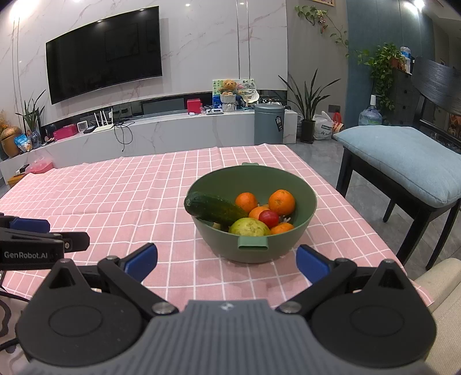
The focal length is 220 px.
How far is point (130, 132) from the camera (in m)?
1.693
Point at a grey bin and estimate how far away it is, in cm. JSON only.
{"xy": [269, 124], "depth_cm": 162.3}
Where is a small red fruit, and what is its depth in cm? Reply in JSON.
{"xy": [268, 218], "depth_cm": 32.0}
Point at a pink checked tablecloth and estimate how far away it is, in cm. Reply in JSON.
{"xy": [115, 202], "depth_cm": 46.1}
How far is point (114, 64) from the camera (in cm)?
149.5
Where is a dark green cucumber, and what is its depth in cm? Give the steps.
Location: (216, 209)
Edges: (212, 222), (219, 196)
Apparent span = √((219 − 212)² + (222 − 196)²) = 27 px
True span ≈ 3.6 cm
Depth = focal length × true span / apparent span = 220 × 3.6 / 27 = 29.3 cm
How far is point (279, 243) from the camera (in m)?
0.255
